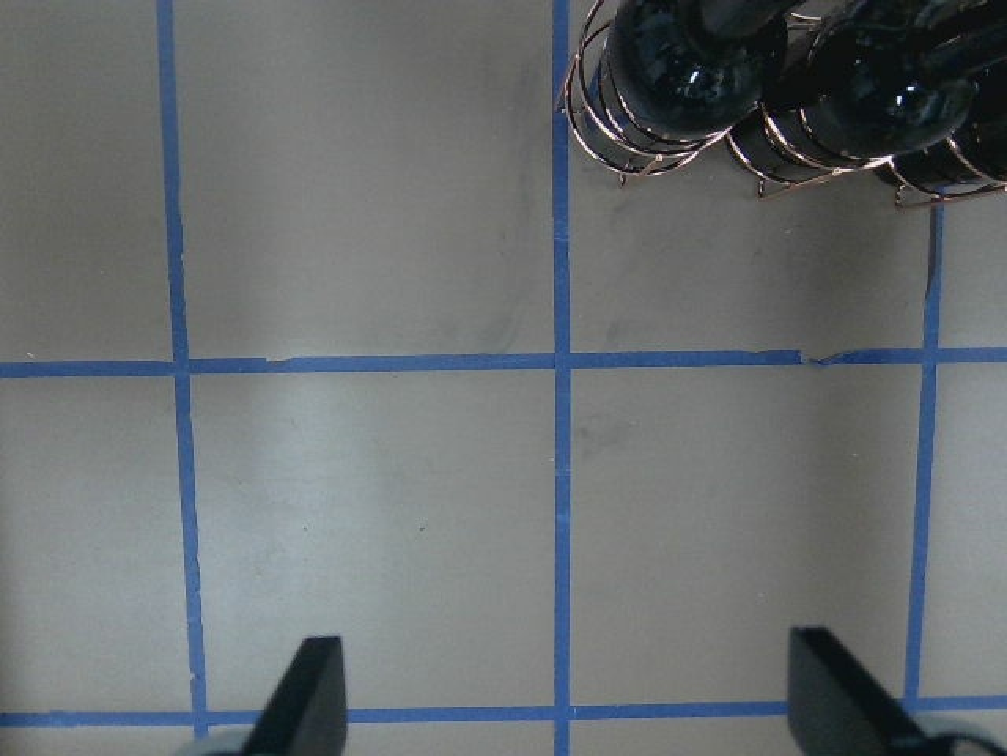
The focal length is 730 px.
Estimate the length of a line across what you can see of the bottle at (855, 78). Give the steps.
Actual size ≈ 7.4 cm
Edges: (803, 40), (939, 140)
Apparent size = √((939 − 803)² + (140 − 40)²) = 169 px
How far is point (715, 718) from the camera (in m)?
0.49
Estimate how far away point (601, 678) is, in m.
0.49
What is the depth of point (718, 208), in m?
0.46
